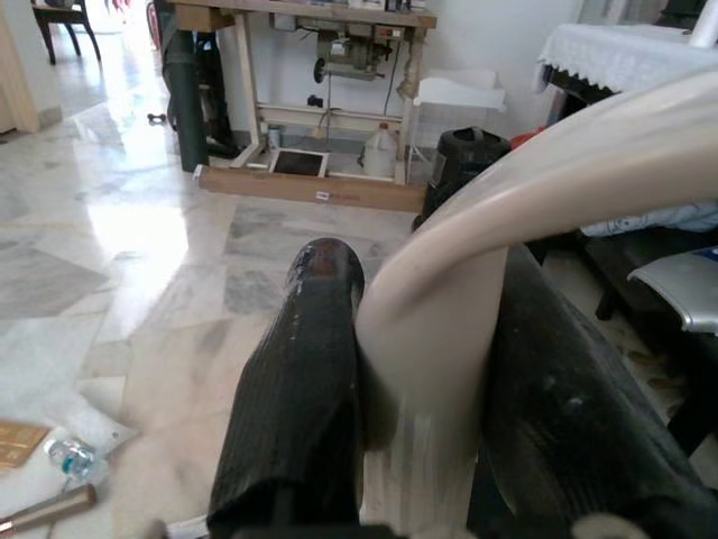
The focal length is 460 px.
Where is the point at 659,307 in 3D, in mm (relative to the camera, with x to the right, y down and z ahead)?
(457, 66, 689)

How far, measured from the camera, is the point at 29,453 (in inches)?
33.97

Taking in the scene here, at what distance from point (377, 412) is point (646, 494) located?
0.154 ft

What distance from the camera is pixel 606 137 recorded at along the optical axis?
64 millimetres

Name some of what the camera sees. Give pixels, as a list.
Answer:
- wooden sewing table (303, 17)

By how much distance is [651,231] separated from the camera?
841 mm

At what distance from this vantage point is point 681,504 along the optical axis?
7.4 centimetres

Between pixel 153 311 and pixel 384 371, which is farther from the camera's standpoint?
pixel 153 311

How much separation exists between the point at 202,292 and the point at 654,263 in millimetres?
1089

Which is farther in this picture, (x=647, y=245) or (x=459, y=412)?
(x=647, y=245)

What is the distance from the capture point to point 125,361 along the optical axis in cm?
107.0

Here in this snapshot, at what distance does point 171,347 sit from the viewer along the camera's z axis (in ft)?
3.66

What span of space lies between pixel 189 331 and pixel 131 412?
25.7 centimetres

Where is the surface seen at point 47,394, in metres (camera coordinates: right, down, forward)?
(-0.667, 0.282, 0.977)

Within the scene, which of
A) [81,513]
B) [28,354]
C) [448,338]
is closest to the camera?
[448,338]

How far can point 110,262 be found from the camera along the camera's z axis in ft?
4.58

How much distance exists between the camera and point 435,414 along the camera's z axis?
0.07 m
